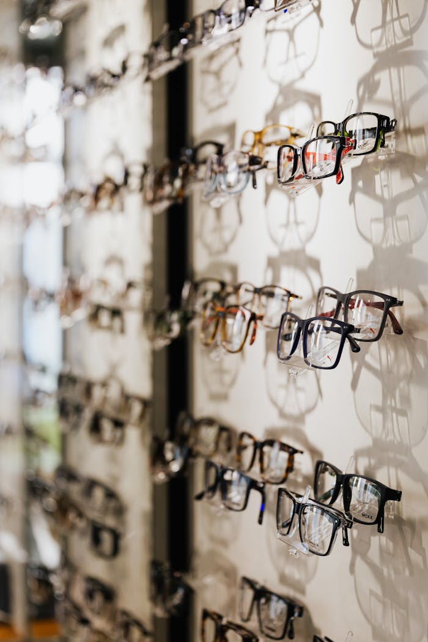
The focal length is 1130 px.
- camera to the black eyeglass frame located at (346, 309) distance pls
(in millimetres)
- 1604 mm
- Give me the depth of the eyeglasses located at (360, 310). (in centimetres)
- 158.6 cm
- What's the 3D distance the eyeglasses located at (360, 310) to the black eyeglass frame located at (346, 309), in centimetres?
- 2.5 cm
